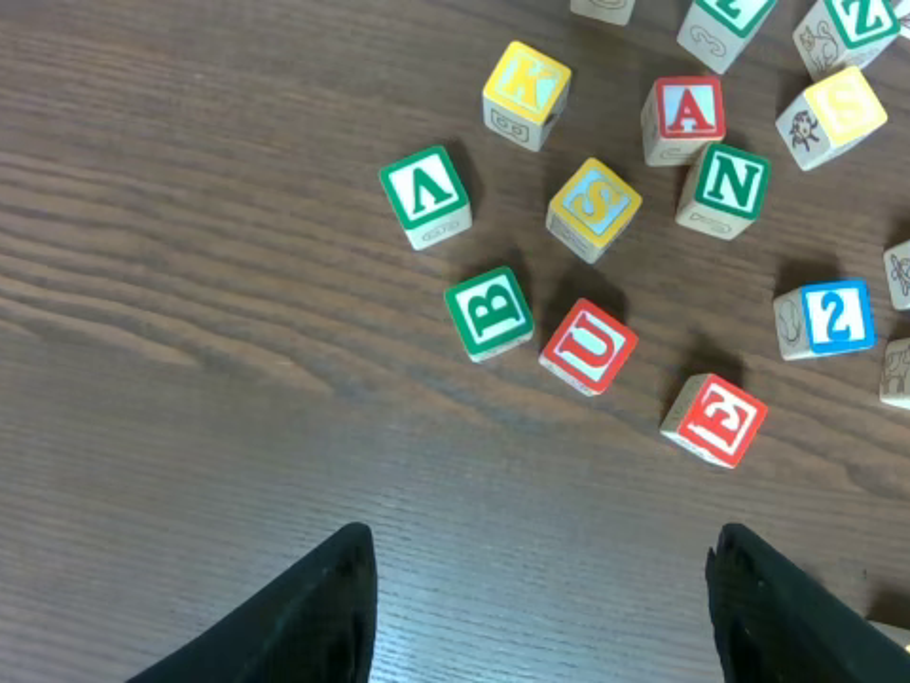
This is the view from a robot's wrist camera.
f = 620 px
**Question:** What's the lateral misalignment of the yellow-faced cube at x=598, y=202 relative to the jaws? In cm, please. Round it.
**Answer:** Looks like 3cm to the right.

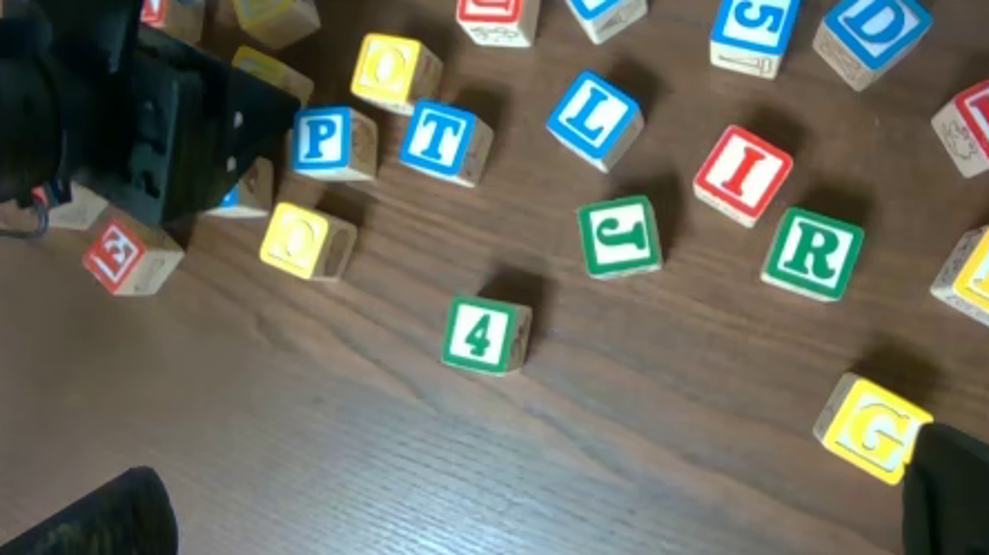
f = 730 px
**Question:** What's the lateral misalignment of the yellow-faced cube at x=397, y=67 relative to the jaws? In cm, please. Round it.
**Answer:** Looks like 6cm to the left.

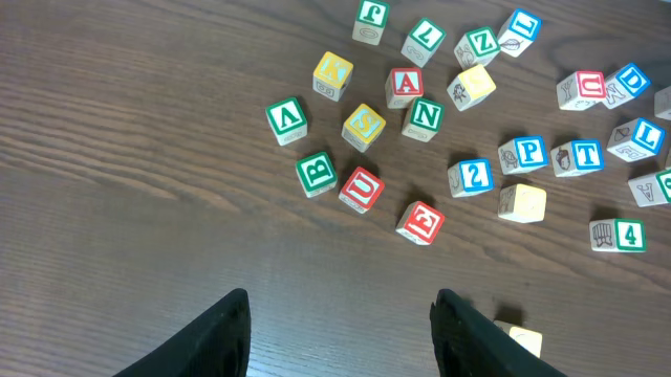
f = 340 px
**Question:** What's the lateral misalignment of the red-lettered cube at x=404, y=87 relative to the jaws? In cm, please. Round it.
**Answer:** Looks like 6cm to the right.

